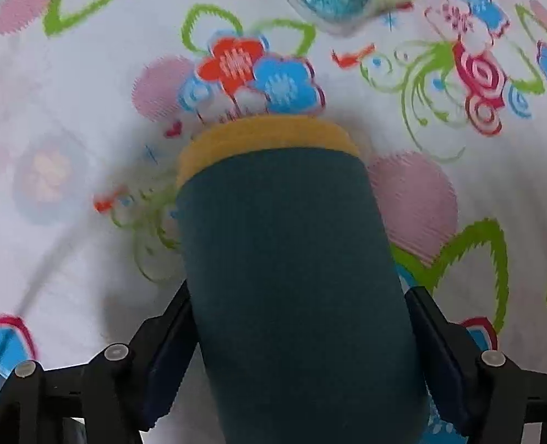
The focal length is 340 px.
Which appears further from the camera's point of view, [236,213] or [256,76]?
[256,76]

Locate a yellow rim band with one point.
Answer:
(268, 138)

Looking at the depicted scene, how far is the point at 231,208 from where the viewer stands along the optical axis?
0.078 m

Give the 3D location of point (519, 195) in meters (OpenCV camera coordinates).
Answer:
(0.149, -0.014, 0.166)

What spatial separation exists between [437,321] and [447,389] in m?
0.020

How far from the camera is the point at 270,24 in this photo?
6.63 inches

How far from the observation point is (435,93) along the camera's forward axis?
172 mm

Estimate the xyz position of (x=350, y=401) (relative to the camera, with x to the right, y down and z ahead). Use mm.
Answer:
(16, 39, 64)

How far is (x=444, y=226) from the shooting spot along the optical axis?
0.510 ft

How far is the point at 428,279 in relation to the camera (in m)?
0.149

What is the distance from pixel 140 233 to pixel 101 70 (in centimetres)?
9.2

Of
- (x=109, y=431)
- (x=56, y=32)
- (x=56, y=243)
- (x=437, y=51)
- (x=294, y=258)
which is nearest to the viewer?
(x=109, y=431)

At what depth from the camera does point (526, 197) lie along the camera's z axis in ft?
0.546

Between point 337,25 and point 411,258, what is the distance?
0.458 feet

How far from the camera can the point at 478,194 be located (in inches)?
6.37

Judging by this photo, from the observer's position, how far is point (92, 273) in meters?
0.131

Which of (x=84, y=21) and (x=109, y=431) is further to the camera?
(x=84, y=21)

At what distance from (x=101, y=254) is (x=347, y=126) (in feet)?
0.426
